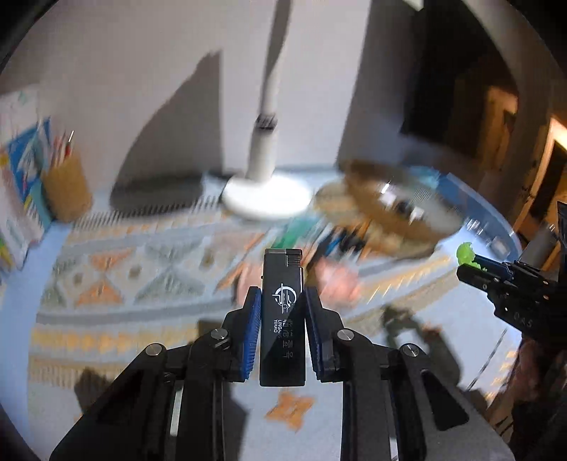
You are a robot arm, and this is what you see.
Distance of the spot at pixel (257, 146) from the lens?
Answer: Around 34.9 cm.
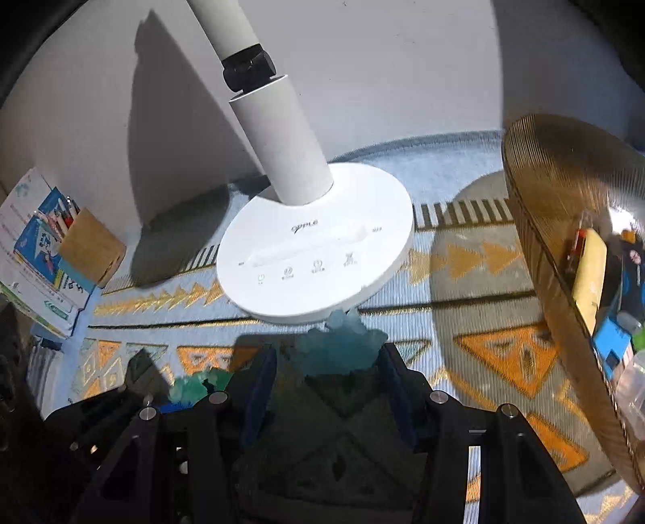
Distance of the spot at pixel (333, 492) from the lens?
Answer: Around 9.0 cm.
